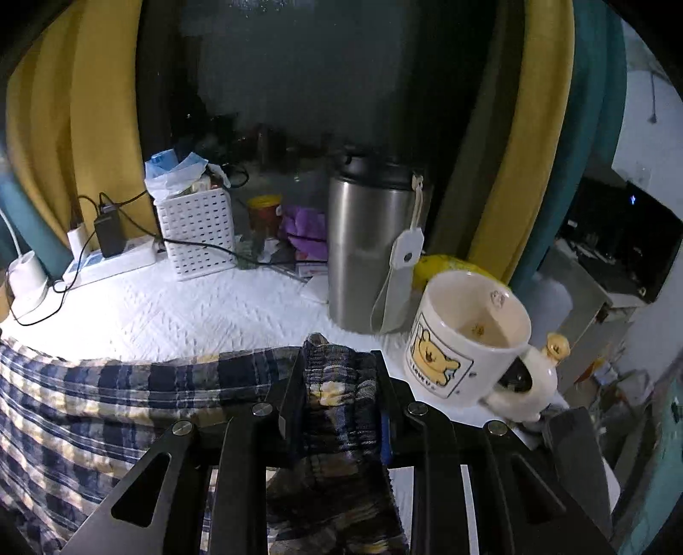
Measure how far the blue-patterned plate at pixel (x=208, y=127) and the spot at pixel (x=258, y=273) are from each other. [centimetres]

no blue-patterned plate visible

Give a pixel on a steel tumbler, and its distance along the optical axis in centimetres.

(x=366, y=255), 20 centimetres

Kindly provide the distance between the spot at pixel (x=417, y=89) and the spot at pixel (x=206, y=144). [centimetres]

approximately 39 centimetres

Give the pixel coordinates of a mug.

(x=465, y=341)

